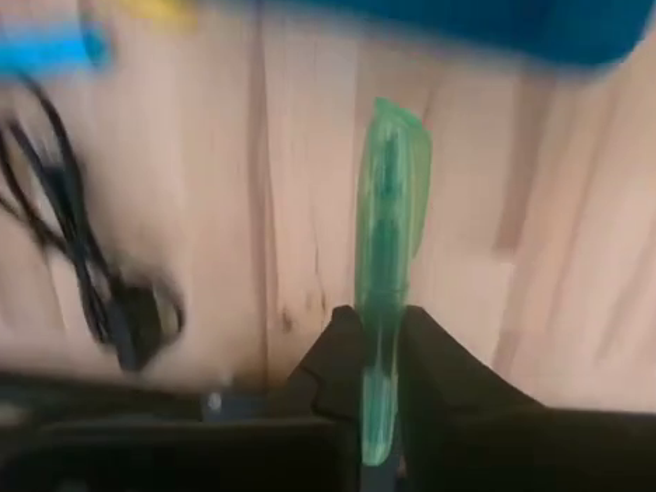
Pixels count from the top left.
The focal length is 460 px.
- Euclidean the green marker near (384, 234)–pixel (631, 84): 0.184 m
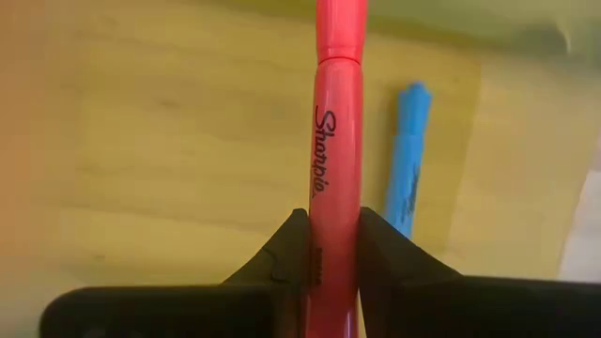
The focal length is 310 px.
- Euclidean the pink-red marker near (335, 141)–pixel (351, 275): 0.042 m
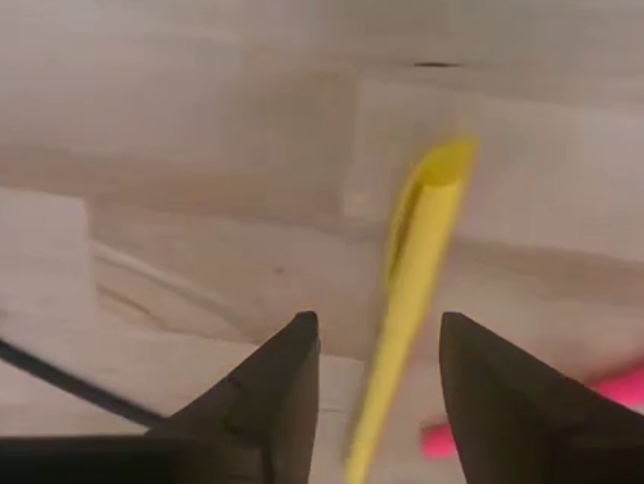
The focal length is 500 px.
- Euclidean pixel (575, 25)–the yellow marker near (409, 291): 0.082 m
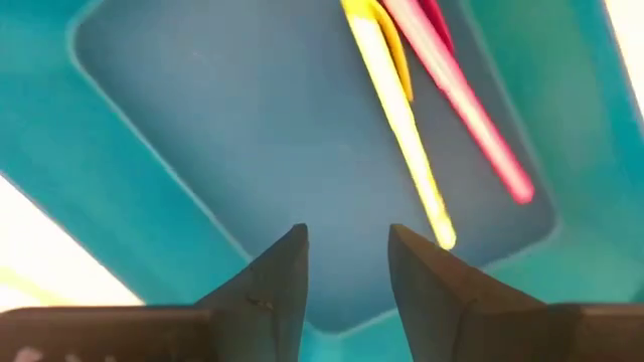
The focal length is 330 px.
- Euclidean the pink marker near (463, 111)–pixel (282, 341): 0.132 m
